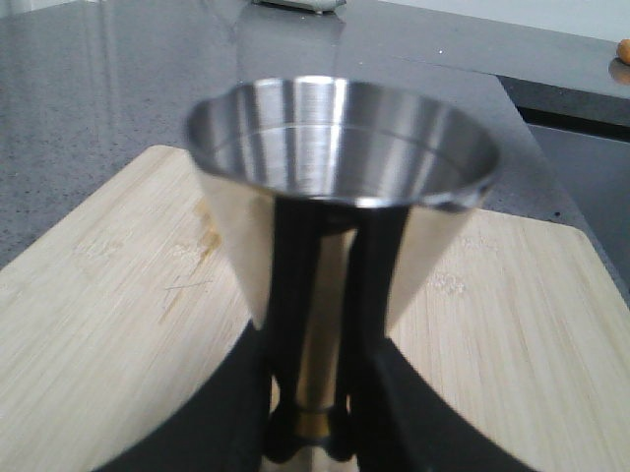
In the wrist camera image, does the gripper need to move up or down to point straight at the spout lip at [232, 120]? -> In my own camera frame, to point at the spout lip I have to go up.
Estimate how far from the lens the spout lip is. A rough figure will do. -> The spout lip lies at roughly 9 cm from the camera.
